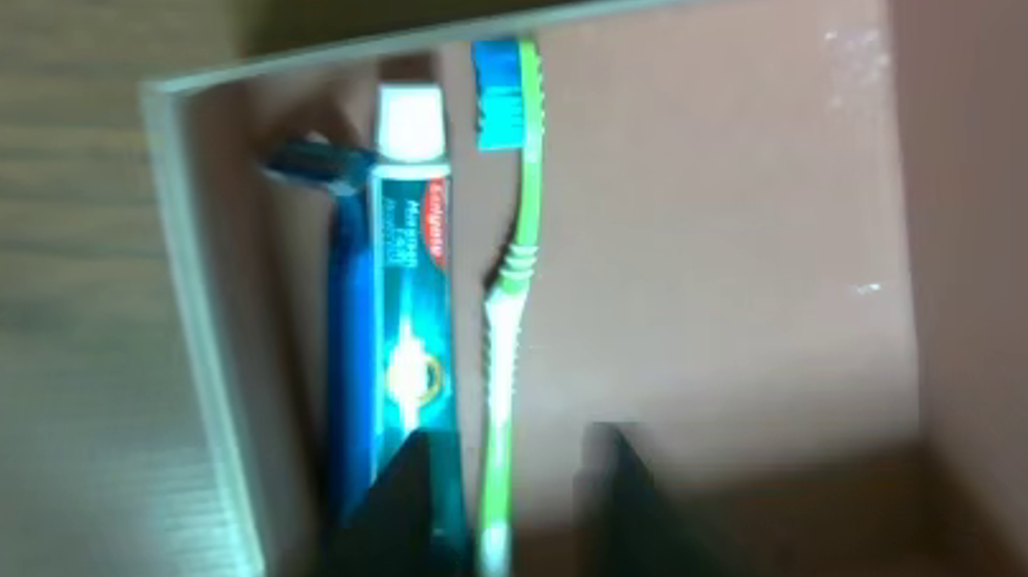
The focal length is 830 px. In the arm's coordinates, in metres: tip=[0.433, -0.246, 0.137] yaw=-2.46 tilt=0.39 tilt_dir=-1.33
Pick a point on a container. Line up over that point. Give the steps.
Container: pixel (866, 291)
Where the gripper would land: (412, 257)
Gap right in the image ≈ 0.142 m
Gap up in the image ≈ -0.017 m
Image right, in the arm's axes = (cos(yaw), sin(yaw)) = (cos(-2.46), sin(-2.46)) = (-0.777, -0.630)
Image up, in the arm's axes = (-sin(yaw), cos(yaw)) = (0.630, -0.777)
Move = gap right × image right + gap up × image up = 0.142 × (-0.777, -0.630) + (-0.017) × (0.630, -0.777) = (-0.121, -0.076) m
Goal = tip + move = (0.433, -0.246) + (-0.121, -0.076) = (0.312, -0.322) m
Distance to move = √((-0.121)² + (-0.076)²) = 0.143 m
Lined up to begin with (within 0.02 m)? 0.143 ≥ 0.02, so no
